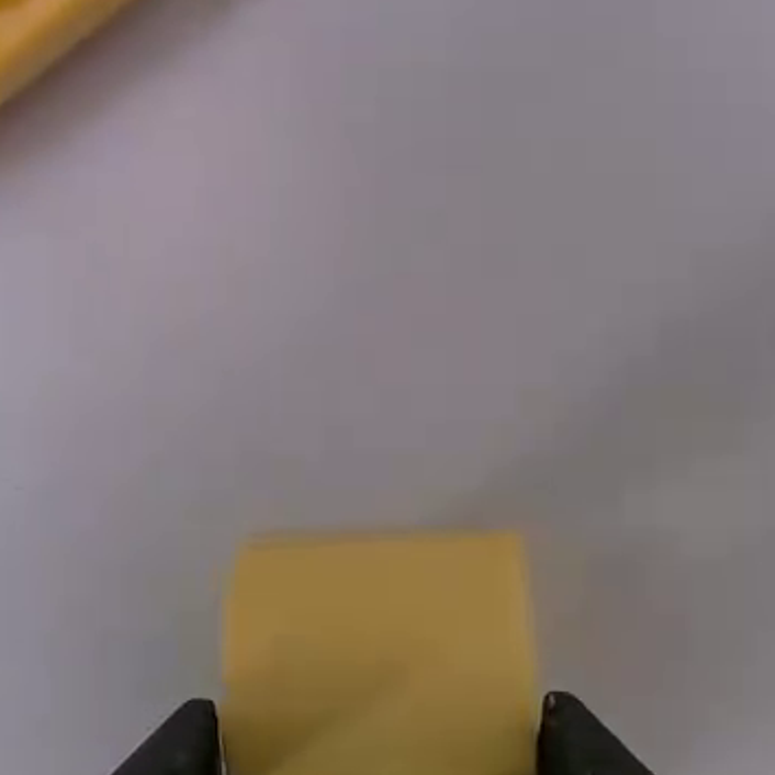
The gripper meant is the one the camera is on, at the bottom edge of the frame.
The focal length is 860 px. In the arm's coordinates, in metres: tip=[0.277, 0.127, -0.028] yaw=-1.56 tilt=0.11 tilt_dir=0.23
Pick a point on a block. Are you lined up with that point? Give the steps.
Block: pixel (378, 714)
Where the gripper would land: (384, 745)
Offset right in the picture: about -0.001 m
Offset up in the picture: about 0.011 m
Picture right, in the arm's axes = (cos(yaw), sin(yaw)) = (cos(-1.56), sin(-1.56)) = (0.011, -1.000)
Picture up, in the arm's axes = (-sin(yaw), cos(yaw)) = (1.000, 0.011)
Move = offset right * picture right + offset up * picture up = -0.001 * (0.011, -1.000) + 0.011 * (1.000, 0.011) = (0.011, 0.001) m
New position = tip + move = (0.277, 0.127) + (0.011, 0.001) = (0.288, 0.128) m
Distance to move = sqrt(0.011^2 + 0.001^2) = 0.011 m
Lined up (within 0.02 m)? 0.011 < 0.02, so yes
